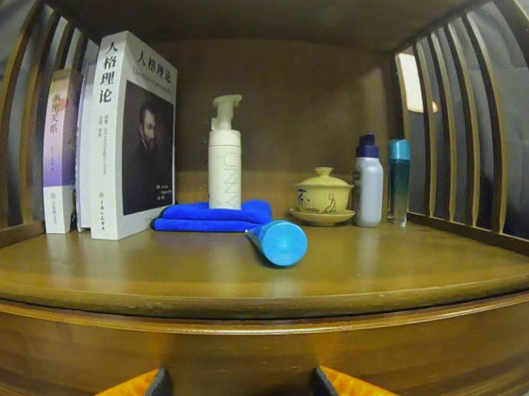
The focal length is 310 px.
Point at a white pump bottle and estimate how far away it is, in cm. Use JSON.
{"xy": [223, 137], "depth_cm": 36.0}
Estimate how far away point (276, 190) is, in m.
0.48
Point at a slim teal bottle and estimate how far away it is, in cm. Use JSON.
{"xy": [400, 148], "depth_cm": 36.7}
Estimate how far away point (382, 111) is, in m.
0.45
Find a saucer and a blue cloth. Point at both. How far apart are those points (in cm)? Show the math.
Saucer: pixel (320, 219), depth ~ 36.6 cm
Blue cloth: pixel (186, 217), depth ~ 34.4 cm
Gap in the image plane ~ 15.8 cm
Depth gap = 36.6 - 34.4 = 2.2 cm
Total distance = sqrt(gap in the image plane**2 + depth gap**2) = sqrt(15.8**2 + 2.2**2) = 16.0 cm
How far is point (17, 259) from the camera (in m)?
0.21
